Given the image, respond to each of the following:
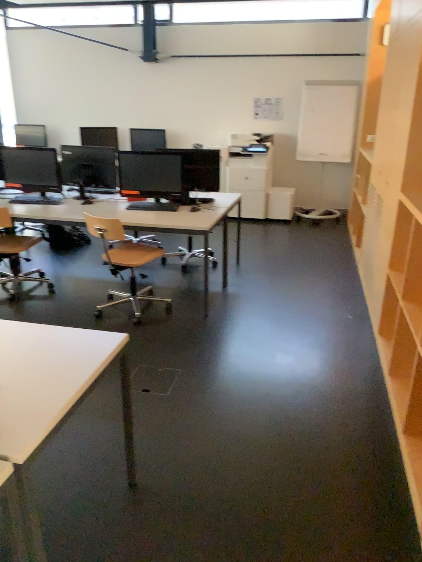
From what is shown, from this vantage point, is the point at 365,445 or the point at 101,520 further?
the point at 365,445

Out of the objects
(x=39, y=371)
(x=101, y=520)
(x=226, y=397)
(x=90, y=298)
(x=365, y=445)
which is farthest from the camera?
(x=90, y=298)

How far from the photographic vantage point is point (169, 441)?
2324mm

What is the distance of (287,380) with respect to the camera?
2852mm

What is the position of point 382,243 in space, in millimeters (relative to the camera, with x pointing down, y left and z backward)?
(-229, -1265, -3432)

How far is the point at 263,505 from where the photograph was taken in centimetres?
195

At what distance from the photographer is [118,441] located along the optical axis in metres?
2.31

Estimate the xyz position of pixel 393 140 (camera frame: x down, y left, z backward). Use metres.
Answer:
(-0.98, -1.33, -3.40)

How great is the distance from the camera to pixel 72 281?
4410 mm

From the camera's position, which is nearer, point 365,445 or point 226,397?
point 365,445

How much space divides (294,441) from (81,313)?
204cm

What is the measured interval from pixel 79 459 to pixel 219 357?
1.17 meters

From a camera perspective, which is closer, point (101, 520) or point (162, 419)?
point (101, 520)

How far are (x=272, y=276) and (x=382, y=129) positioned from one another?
160cm

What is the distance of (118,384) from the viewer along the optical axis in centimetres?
280

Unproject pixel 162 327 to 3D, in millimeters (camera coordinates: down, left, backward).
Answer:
(392, 355, -3500)

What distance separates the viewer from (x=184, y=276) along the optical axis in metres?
4.49

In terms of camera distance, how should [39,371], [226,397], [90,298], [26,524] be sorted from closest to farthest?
1. [26,524]
2. [39,371]
3. [226,397]
4. [90,298]

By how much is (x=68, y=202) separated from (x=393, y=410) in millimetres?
2965

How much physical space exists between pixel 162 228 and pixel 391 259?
167cm

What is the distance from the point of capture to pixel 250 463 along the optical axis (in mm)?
2184

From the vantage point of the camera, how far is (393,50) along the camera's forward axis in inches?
139

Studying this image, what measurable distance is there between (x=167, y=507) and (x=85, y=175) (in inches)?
133
